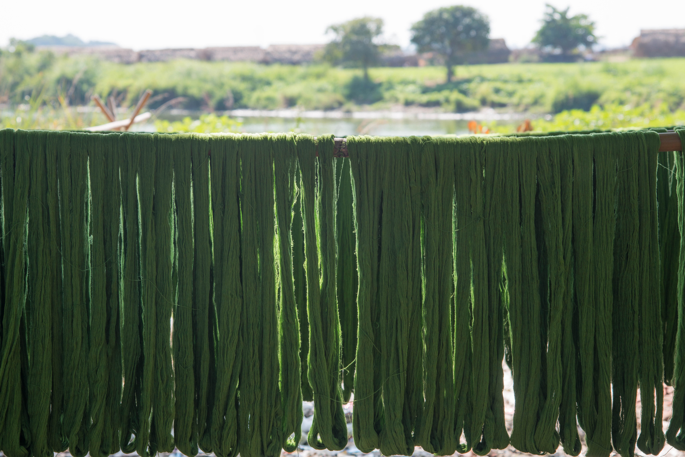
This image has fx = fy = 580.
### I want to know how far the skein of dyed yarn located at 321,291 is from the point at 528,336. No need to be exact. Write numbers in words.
forty-six centimetres

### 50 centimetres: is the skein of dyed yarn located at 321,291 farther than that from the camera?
yes

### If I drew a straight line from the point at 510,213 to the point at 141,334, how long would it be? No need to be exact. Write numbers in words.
eighty-five centimetres

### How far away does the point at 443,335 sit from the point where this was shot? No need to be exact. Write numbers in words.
one hundred twenty-six centimetres

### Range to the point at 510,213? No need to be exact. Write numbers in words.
one hundred twenty-six centimetres

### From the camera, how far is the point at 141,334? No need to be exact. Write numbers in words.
one hundred twenty-eight centimetres

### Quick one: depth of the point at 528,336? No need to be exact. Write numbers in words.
one hundred twenty-seven centimetres

